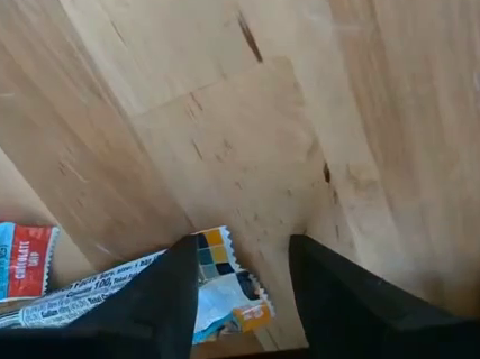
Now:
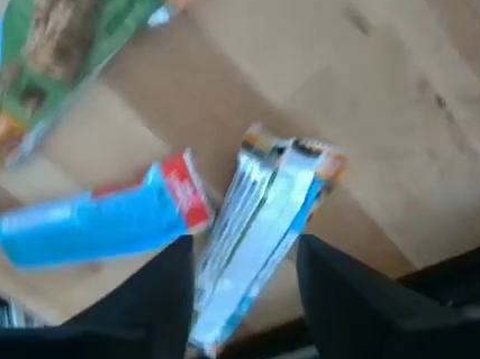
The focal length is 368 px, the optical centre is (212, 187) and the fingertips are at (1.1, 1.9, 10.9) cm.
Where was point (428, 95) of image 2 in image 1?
[316, 162]
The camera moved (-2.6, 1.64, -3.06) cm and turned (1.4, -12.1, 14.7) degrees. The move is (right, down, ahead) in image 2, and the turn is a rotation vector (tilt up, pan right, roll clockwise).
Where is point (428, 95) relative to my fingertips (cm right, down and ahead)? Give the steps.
Same point in image 1: (316, 162)
Lens distortion: small
With the camera's turn undone = (316, 162) rotated by (-1.4, 12.1, -14.7) degrees = (396, 131)
Shift in y = 131 − 95 = 36 px
Pixels from centre = 131 − 187 = -56 px
Depth = (focal length × move down − pixels from centre × move ahead) ÷ shift = (368 × 1.64 − (-56) × (-3.06)) ÷ 36 = (603.52 − 171.36) ÷ 36 = 432.16 ÷ 36 = 12.0 cm
Right of the camera = (x − centre x) × depth ÷ focal length = (428 − 212) × 12.0 ÷ 368 = 7.0 cm
Down from the camera = (y − centre y) × depth ÷ focal length = (95 − 187) × 12.0 ÷ 368 = -3.0 cm
From the fingertips = (right, down, depth) − fingertips = (7.0, -3.0, 12.0) − (1.1, 1.9, 10.9) = (5.9, -4.9, 1.1) cm
Between the fingers? no
